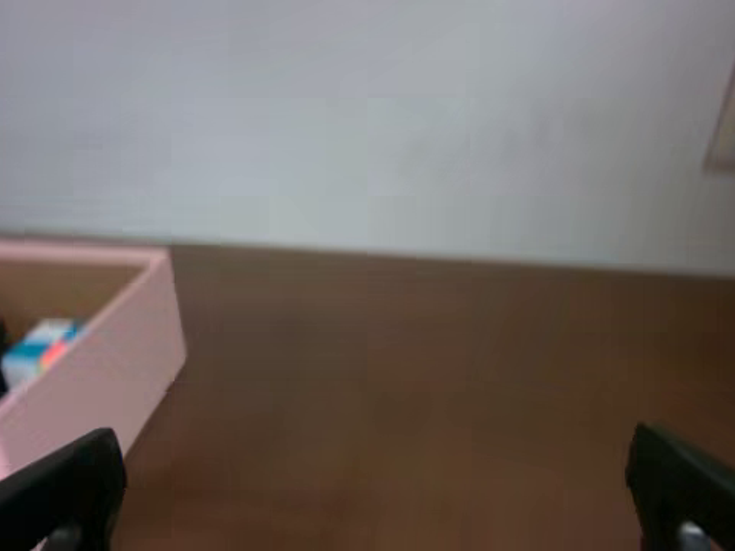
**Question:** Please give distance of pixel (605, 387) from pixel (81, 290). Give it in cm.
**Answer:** Around 43.2 centimeters.

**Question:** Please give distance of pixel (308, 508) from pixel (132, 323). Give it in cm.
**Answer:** Around 16.3 centimeters.

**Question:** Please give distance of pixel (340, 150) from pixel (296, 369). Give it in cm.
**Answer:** Around 28.8 centimeters.

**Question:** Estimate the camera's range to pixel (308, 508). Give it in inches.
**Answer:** 11.7 inches, roughly.

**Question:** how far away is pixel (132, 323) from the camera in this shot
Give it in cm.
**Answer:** 32.4 centimeters.

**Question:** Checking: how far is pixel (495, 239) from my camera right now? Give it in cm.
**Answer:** It's 62.3 centimeters away.

